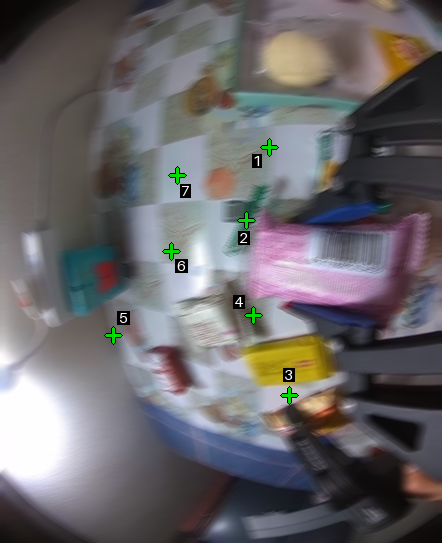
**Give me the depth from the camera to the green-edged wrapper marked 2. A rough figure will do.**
Roughly 6 inches

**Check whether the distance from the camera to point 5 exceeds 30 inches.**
Nope

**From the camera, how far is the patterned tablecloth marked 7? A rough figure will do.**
Roughly 7 inches

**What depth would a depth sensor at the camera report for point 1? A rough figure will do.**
Roughly 6 inches

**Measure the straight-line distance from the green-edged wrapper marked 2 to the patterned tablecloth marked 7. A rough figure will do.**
Roughly 4 inches

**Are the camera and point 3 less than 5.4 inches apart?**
Nope

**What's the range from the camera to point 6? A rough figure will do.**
Roughly 8 inches

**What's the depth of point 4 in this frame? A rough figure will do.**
Roughly 8 inches

